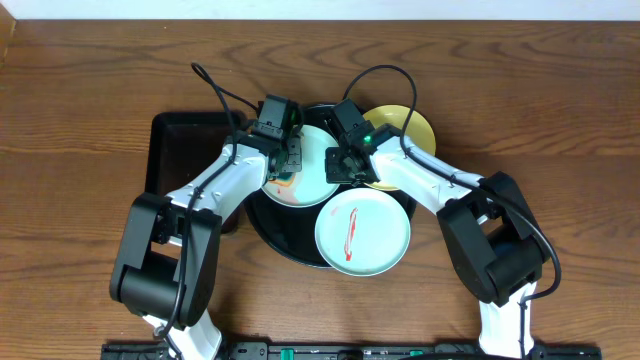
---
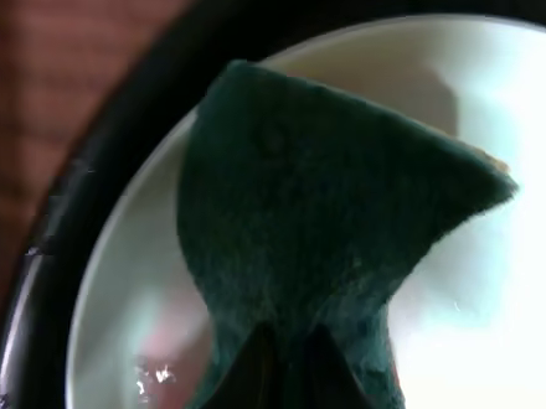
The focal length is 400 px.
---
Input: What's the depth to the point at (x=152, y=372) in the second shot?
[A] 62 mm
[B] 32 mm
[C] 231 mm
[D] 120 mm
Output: D
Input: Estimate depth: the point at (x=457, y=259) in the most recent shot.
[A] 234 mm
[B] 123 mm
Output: B
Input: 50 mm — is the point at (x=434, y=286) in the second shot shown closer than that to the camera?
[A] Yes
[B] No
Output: B
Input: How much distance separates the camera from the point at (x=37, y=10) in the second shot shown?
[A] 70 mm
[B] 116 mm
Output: B
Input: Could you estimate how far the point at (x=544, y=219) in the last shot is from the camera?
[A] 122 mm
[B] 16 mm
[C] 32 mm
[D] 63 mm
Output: A
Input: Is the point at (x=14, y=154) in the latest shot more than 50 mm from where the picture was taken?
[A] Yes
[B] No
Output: A
